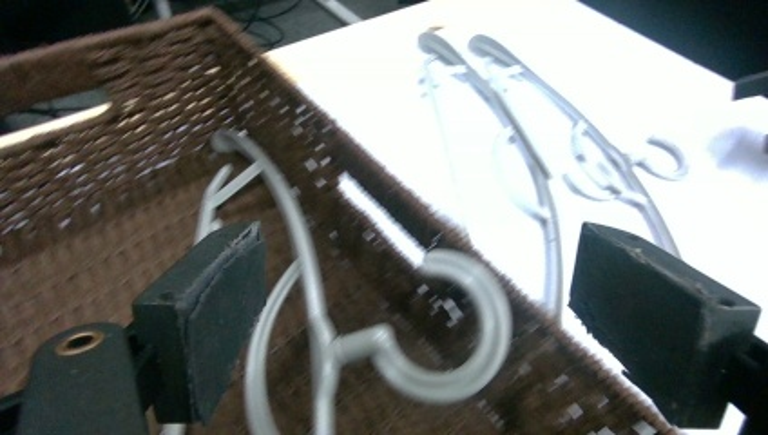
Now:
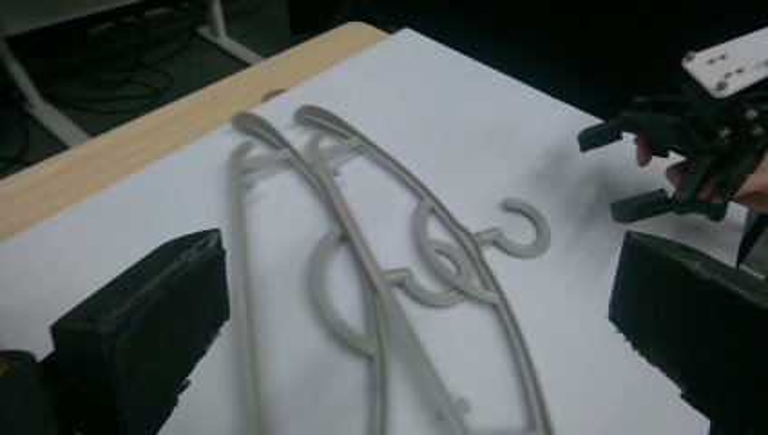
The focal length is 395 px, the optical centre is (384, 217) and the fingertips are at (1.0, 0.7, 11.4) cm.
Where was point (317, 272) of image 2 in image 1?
[499, 155]
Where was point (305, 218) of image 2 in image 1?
[482, 118]
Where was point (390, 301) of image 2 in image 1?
[558, 185]
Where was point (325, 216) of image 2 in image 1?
[498, 120]
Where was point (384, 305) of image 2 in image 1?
[553, 188]
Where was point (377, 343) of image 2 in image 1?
[550, 211]
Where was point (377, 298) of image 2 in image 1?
[549, 181]
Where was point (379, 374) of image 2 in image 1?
[553, 230]
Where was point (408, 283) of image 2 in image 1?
[569, 178]
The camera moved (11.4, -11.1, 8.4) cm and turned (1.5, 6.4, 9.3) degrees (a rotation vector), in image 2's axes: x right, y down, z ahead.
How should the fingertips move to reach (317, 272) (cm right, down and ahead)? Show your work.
Match in image 1: (499, 155)
Lens distortion: small
Without the rotation = (499, 155) rotated by (-1.5, -6.4, -9.3) degrees = (442, 153)
Shift in x = 442 − 317 = 125 px
Pixels from centre = 442 − 384 = 58 px
Depth = (focal length × move right − pixels from centre × move ahead) / shift = (395 × 11.4 − 58 × 8.4) / 125 = (4503 − 487.2) / 125 = 4015.8 / 125 = 32.1 cm
Right of the camera = (x − centre x) × depth / focal length = (317 − 384) × 32.1 / 395 = -5.4 cm
Down from the camera = (y − centre y) × depth / focal length = (272 − 217) × 32.1 / 395 = 4.5 cm
From the fingertips = (right, down, depth) − fingertips = (-5.4, 4.5, 32.1) − (1.0, 0.7, 11.4) = (-6.4, 3.8, 20.7) cm
Would the fingertips close on that exact spot? no
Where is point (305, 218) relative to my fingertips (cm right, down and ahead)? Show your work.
Match in image 1: (482, 118)
Lens distortion: small
Without the rotation = (482, 118) rotated by (-1.5, -6.4, -9.3) degrees = (420, 120)
Shift in x = 420 − 305 = 115 px
Pixels from centre = 420 − 384 = 36 px
Depth = (focal length × move right − pixels from centre × move ahead) / shift = (395 × 11.4 − 36 × 8.4) / 115 = (4503 − 302.4) / 115 = 4200.6 / 115 = 36.5 cm
Right of the camera = (x − centre x) × depth / focal length = (305 − 384) × 36.5 / 395 = -7.3 cm
Down from the camera = (y − centre y) × depth / focal length = (218 − 217) × 36.5 / 395 = 0.1 cm
From the fingertips = (right, down, depth) − fingertips = (-7.3, 0.1, 36.5) − (1.0, 0.7, 11.4) = (-8.3, -0.6, 25.1) cm
Would the fingertips close on that exact spot? no
